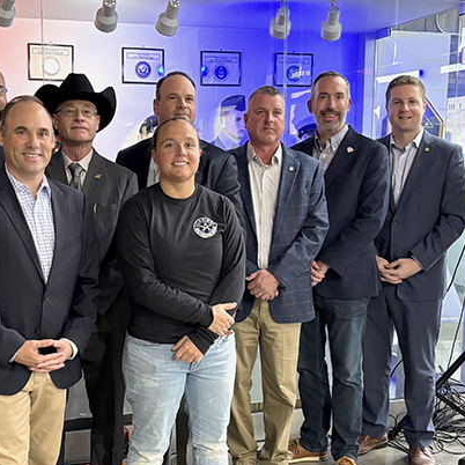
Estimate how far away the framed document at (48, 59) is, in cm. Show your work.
Edge pixels: (27, 62), (73, 62)
Actual span ≈ 25.9 cm
Span in the image = 73 − 27 = 46 px
Focal length ≈ 680 px
Distance from the camera = focal length × actual span ÷ span in the image = 680 × 25.9 ÷ 46 = 382.9 cm
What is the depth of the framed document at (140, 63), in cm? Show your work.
Edge pixels: (121, 65), (164, 65)
Actual span ≈ 24.5 cm
Span in the image = 164 − 121 = 43 px
Distance from the camera = focal length × actual span ÷ span in the image = 680 × 24.5 ÷ 43 = 387.4 cm
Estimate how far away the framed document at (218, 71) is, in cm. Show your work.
Edge pixels: (200, 68), (241, 68)
Actual span ≈ 23.9 cm
Span in the image = 241 − 200 = 41 px
Distance from the camera = focal length × actual span ÷ span in the image = 680 × 23.9 ÷ 41 = 396.4 cm
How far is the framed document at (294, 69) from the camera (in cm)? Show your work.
Edge pixels: (273, 68), (313, 68)
Actual span ≈ 23.8 cm
Span in the image = 313 − 273 = 40 px
Distance from the camera = focal length × actual span ÷ span in the image = 680 × 23.8 ÷ 40 = 404.6 cm
